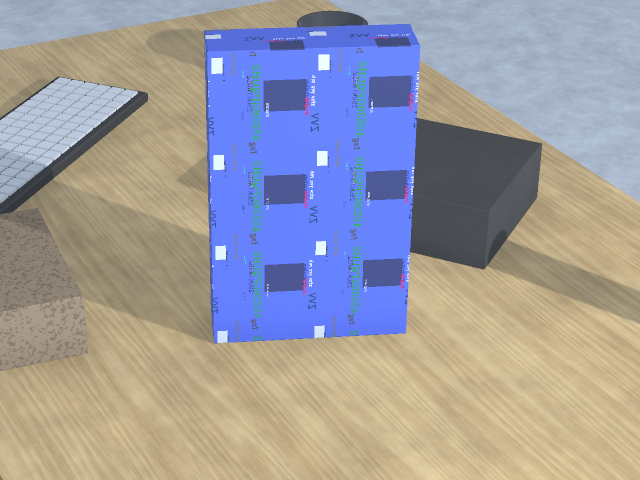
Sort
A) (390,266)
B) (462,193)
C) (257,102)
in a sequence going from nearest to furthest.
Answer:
(257,102)
(390,266)
(462,193)

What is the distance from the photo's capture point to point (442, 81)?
199.0 centimetres

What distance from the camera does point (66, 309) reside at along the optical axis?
4.562 ft

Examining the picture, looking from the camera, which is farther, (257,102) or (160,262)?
(160,262)

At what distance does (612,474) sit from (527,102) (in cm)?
263.2

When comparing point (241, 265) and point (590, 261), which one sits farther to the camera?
point (590, 261)

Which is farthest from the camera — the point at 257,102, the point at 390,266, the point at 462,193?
the point at 462,193

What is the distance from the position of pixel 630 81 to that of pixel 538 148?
94.01 inches

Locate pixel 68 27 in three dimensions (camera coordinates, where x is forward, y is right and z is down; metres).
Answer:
(4.233, -0.701, -0.593)

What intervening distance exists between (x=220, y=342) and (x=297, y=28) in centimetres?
30.9

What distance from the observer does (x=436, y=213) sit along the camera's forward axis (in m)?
1.56

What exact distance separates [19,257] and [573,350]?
1.754ft

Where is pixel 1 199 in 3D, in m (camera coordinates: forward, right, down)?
(1.650, -0.346, -0.044)

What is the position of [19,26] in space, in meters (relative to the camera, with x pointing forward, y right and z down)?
(4.235, -0.838, -0.595)

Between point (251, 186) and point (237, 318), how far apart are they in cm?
14.0

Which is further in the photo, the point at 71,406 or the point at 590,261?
the point at 590,261

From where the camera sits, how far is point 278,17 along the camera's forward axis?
218.3 cm

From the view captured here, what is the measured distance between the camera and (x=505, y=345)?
1.45 meters

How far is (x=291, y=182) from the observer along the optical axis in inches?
53.73

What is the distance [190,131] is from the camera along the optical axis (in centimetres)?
184.7

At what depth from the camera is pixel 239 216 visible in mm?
1375

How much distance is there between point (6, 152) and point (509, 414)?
2.340ft

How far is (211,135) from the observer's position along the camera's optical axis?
1.33 meters
